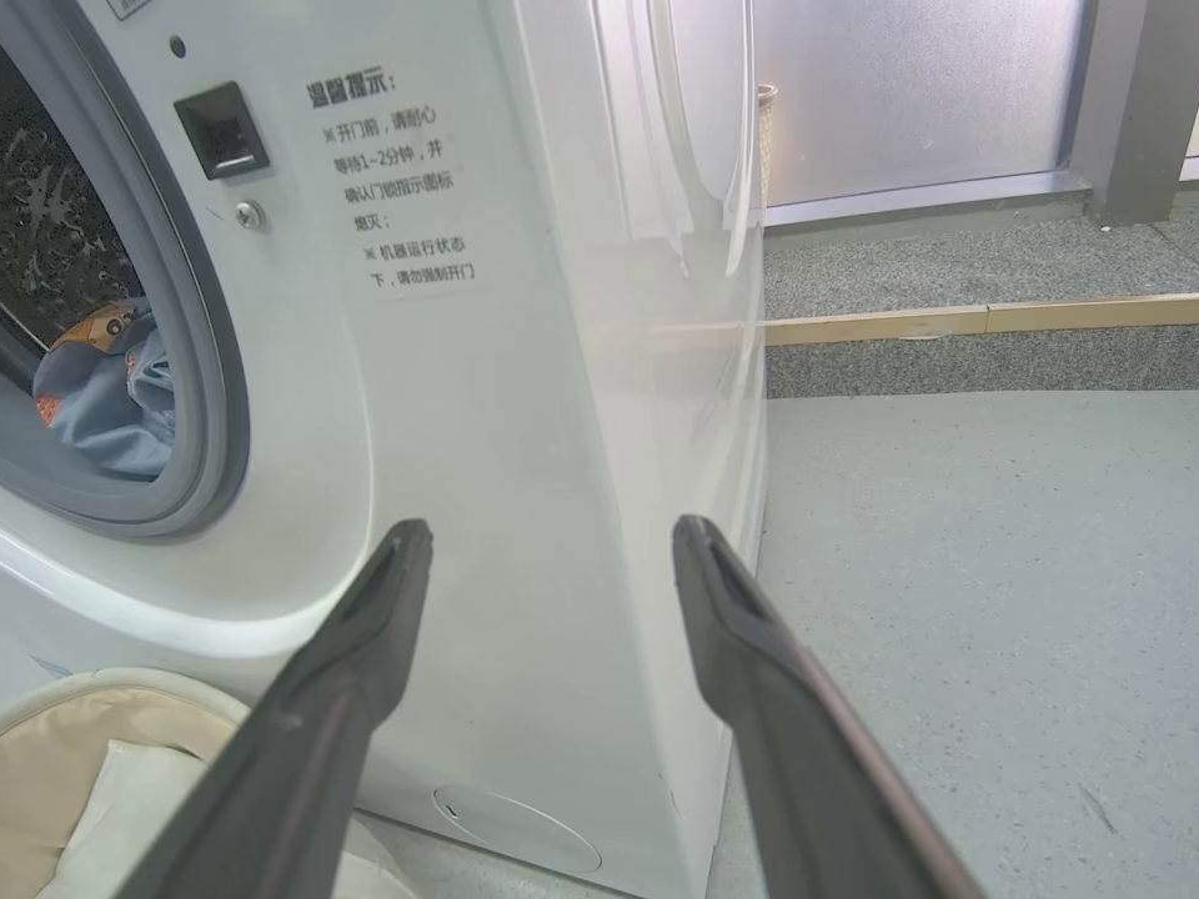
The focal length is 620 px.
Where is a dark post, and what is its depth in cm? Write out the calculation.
Position in the image: (1140, 112)
Edge pixels: (1080, 90), (1194, 120)
Size in pixels = √((1194 − 1080)² + (120 − 90)²) = 118 px
Real size ≈ 12.9 cm
Distance = focal length × real size ÷ size in pixels = 620 × 12.9 ÷ 118 = 67.8 cm
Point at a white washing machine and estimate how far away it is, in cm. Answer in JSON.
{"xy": [505, 411], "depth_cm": 16.5}
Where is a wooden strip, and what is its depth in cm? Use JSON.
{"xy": [1067, 312], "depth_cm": 63.3}
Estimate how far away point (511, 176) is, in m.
0.126
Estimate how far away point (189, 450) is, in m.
0.253
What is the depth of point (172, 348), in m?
0.217
